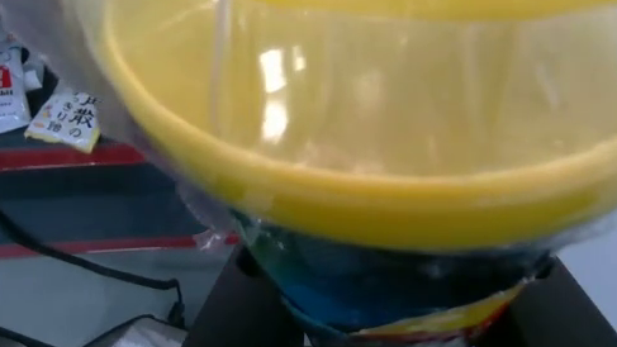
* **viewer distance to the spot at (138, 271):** 117.8 centimetres
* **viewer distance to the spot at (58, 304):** 114.6 centimetres
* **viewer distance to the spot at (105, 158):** 76.7 centimetres
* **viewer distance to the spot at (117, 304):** 113.6 centimetres
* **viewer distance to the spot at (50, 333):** 112.4 centimetres
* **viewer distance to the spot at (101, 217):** 114.3 centimetres
